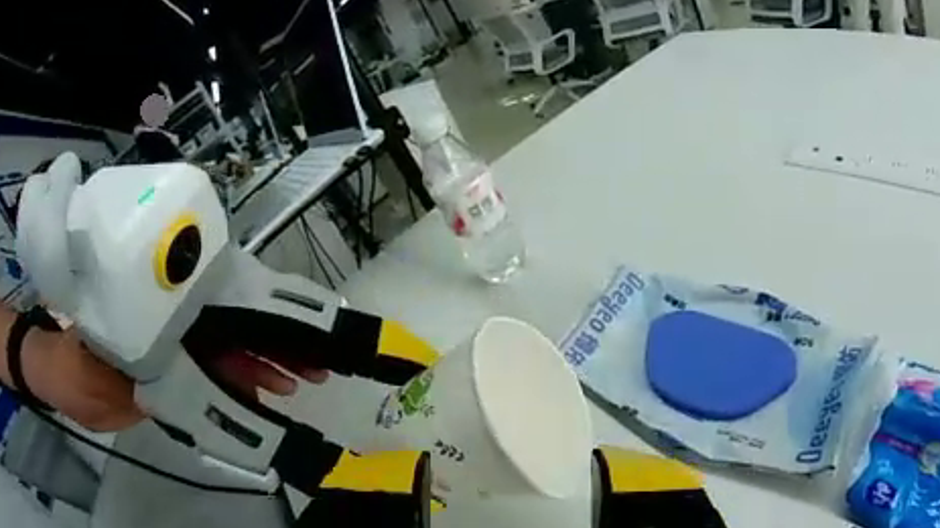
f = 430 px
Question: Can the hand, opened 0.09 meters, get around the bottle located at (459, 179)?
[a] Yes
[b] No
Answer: [a]

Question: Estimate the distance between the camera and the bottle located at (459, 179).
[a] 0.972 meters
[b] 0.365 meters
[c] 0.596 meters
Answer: [b]

